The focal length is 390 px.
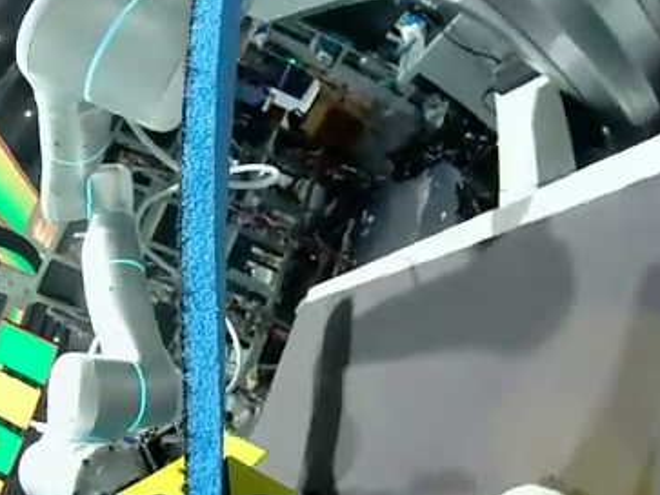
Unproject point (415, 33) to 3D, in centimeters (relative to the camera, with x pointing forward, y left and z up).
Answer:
(109.0, -31.5, 68.8)

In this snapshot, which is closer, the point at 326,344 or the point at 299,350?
the point at 326,344

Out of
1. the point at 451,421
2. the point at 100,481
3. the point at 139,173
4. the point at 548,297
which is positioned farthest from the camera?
the point at 139,173

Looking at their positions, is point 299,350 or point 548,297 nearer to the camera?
point 548,297

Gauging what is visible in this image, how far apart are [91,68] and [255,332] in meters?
2.374

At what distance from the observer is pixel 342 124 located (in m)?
3.622

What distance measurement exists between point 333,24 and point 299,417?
46.98 inches

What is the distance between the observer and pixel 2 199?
4.255m

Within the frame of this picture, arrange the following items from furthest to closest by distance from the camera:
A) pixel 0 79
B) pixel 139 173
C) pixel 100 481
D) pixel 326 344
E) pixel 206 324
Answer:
1. pixel 0 79
2. pixel 139 173
3. pixel 326 344
4. pixel 100 481
5. pixel 206 324

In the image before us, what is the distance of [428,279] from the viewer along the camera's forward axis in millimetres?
547

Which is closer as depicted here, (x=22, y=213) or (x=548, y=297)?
(x=548, y=297)

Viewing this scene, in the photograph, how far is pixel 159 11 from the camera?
0.267 m

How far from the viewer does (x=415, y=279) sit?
1.906 ft

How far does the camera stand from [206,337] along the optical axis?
0.061m

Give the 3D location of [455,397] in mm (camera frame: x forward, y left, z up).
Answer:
(385, -145, -153)

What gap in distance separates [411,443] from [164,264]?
2037 mm

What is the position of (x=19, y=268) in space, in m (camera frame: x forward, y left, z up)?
(4.986, 5.190, -0.137)

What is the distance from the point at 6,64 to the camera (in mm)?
3453

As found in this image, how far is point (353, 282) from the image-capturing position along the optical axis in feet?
2.578

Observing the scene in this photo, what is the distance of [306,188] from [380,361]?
239.3 centimetres

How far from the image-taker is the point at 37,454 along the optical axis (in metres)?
0.295

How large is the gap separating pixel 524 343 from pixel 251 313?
2.257 meters

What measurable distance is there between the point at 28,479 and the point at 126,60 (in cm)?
45.9
